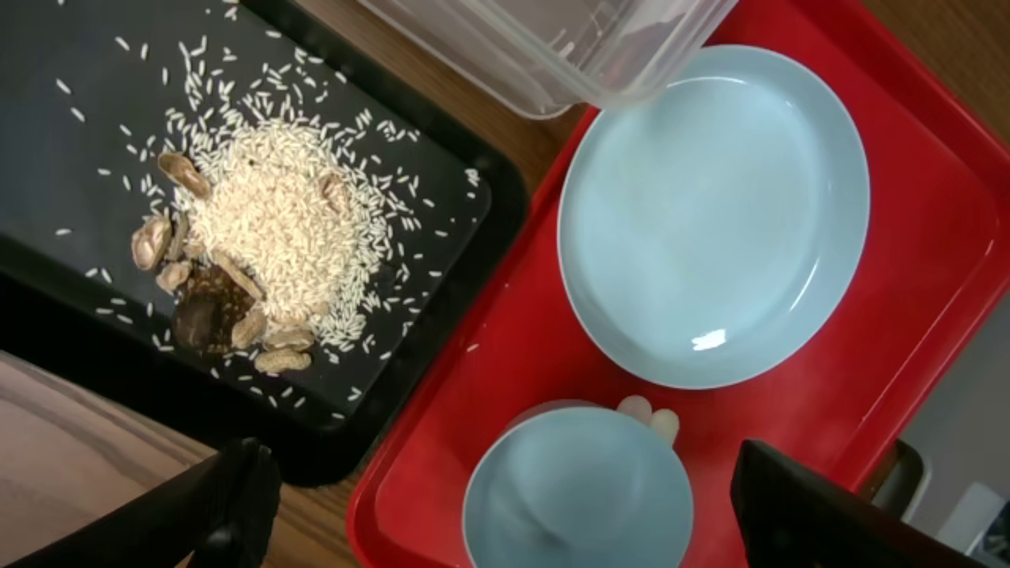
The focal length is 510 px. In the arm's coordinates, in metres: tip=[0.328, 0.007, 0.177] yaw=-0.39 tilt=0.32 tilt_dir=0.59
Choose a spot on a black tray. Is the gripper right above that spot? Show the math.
Black tray: pixel (92, 352)
Going straight down, the gripper lands at: (441, 282)
Gap right in the picture ≈ -0.166 m
Gap up in the picture ≈ -0.028 m
Picture right, in the arm's axes = (cos(yaw), sin(yaw)) = (cos(-0.39), sin(-0.39)) = (0.925, -0.380)
Picture up, in the arm's axes = (-sin(yaw), cos(yaw)) = (0.380, 0.925)
Move = gap right * picture right + gap up * picture up = -0.166 * (0.925, -0.380) + (-0.028) * (0.380, 0.925) = (-0.164, 0.037) m
New position = tip + move = (0.328, 0.007) + (-0.164, 0.037) = (0.164, 0.044) m
Distance to move = sqrt((-0.164)^2 + 0.037^2) = 0.168 m
Lined up (within 0.02 m)? 0.168 >= 0.02, so no
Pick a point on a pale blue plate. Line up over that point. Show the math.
Pale blue plate: pixel (714, 221)
Going straight down, the gripper lands at: (441, 282)
Gap right in the picture ≈ 0.156 m
Gap up in the picture ≈ 0.034 m
Picture right, in the arm's axes = (cos(yaw), sin(yaw)) = (cos(-0.39), sin(-0.39)) = (0.925, -0.380)
Picture up, in the arm's axes = (-sin(yaw), cos(yaw)) = (0.380, 0.925)
Move = gap right * picture right + gap up * picture up = 0.156 * (0.925, -0.380) + 0.034 * (0.380, 0.925) = (0.157, -0.028) m
New position = tip + move = (0.328, 0.007) + (0.157, -0.028) = (0.485, -0.021) m
Distance to move = sqrt(0.157^2 + (-0.028)^2) = 0.159 m
Lined up before moving (within 0.02 m)? 0.159 >= 0.02, so no
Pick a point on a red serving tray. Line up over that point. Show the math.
Red serving tray: pixel (829, 404)
Going straight down, the gripper lands at: (441, 282)
Gap right in the picture ≈ 0.258 m
Gap up in the picture ≈ -0.089 m
Picture right, in the arm's axes = (cos(yaw), sin(yaw)) = (cos(-0.39), sin(-0.39)) = (0.925, -0.380)
Picture up, in the arm's axes = (-sin(yaw), cos(yaw)) = (0.380, 0.925)
Move = gap right * picture right + gap up * picture up = 0.258 * (0.925, -0.380) + (-0.089) * (0.380, 0.925) = (0.205, -0.180) m
New position = tip + move = (0.328, 0.007) + (0.205, -0.180) = (0.533, -0.173) m
Distance to move = sqrt(0.205^2 + (-0.180)^2) = 0.273 m
Lined up before moving (within 0.02 m)? 0.273 >= 0.02, so no
